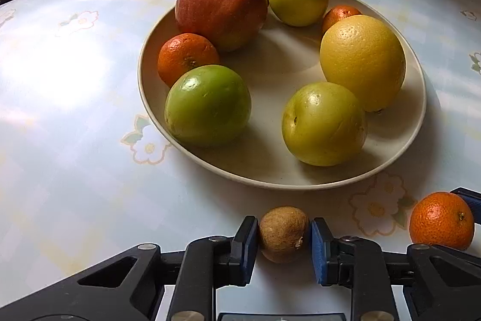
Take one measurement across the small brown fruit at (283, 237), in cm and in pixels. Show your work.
Physical span ≈ 2.6 cm
Edge pixels: (283, 206), (283, 262)
Span in the image = 262 - 206 = 56 px
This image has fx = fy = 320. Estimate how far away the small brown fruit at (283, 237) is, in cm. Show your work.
Depth = focal length × physical span / span in the image = 320 × 2.6 / 56 = 14.9 cm
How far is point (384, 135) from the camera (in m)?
0.202
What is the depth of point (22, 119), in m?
0.185
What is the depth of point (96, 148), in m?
0.183
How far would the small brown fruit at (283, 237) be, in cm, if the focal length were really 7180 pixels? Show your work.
Depth = focal length × physical span / span in the image = 7180 × 2.6 / 56 = 333.4 cm
